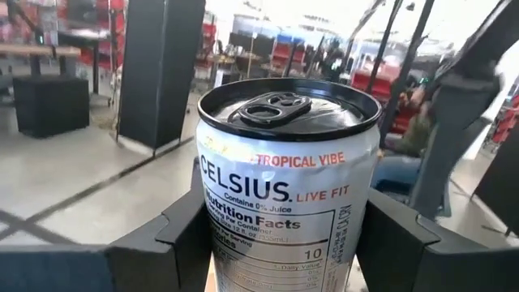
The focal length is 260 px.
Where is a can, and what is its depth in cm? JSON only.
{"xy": [289, 136], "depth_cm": 5.9}
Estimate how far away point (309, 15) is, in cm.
395.9
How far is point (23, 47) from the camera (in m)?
2.589
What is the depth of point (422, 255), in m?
0.059
